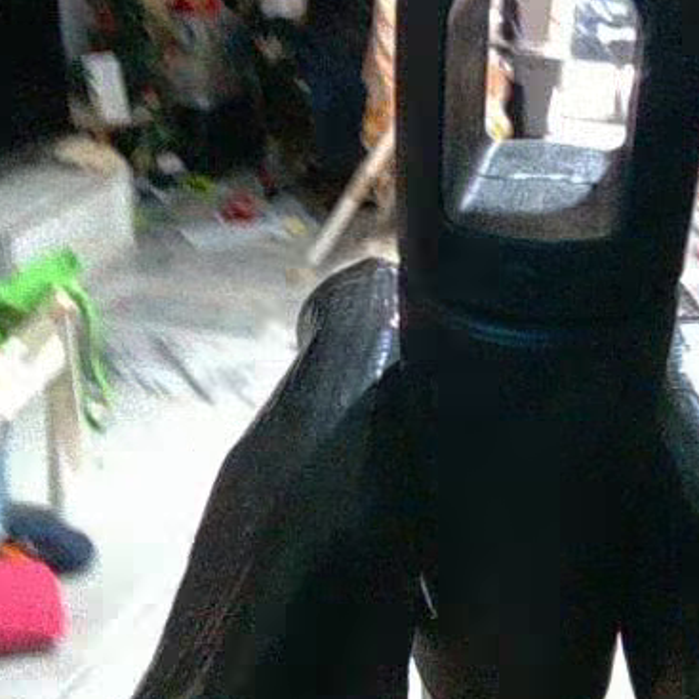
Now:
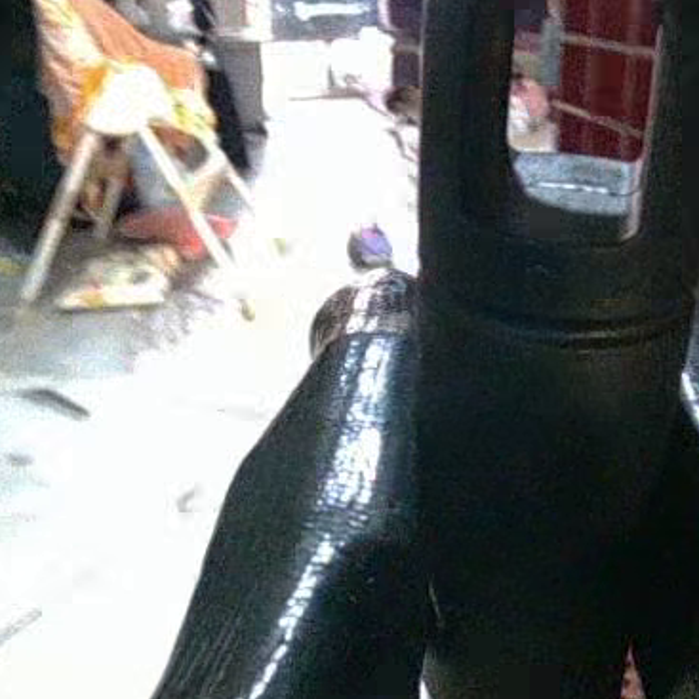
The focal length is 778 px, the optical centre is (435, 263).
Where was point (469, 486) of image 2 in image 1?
on the gripper
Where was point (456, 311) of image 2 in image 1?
on the gripper
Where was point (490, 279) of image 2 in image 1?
on the gripper
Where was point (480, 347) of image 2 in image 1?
on the gripper
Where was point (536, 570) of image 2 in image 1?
on the gripper
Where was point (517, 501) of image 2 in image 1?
on the gripper
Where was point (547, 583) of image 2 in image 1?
on the gripper
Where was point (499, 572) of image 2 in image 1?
on the gripper
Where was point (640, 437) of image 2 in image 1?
on the gripper
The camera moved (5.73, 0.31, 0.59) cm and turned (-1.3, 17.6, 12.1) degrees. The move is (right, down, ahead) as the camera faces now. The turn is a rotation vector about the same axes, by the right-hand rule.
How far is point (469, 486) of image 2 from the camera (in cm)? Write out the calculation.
Same point in image 1: it moves with the camera, so can't triangulate
Depth by eye ≈ 6.4 cm
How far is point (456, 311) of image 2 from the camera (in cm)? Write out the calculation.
Same point in image 1: it moves with the camera, so can't triangulate
Depth by eye ≈ 6.0 cm
